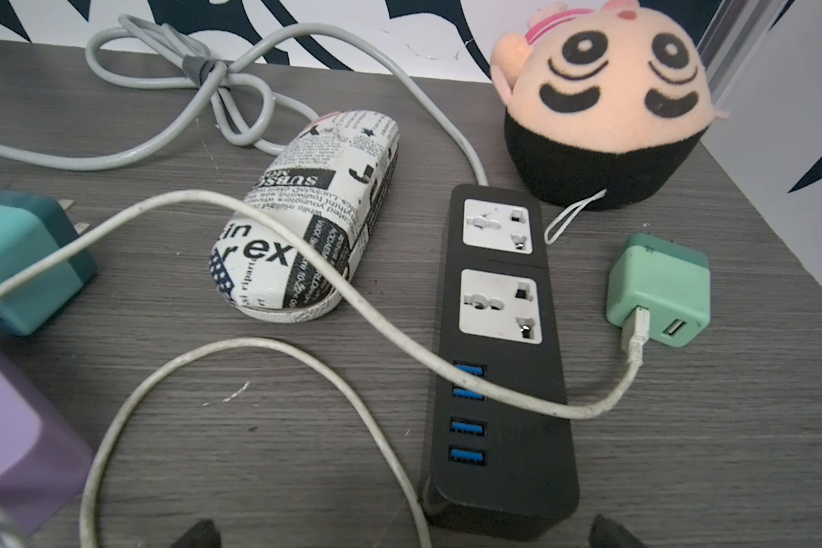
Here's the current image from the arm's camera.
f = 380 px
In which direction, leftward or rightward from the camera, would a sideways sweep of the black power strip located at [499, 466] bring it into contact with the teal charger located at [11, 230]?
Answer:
leftward
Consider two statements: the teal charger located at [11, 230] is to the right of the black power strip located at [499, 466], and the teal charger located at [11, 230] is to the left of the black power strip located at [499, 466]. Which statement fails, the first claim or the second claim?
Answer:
the first claim
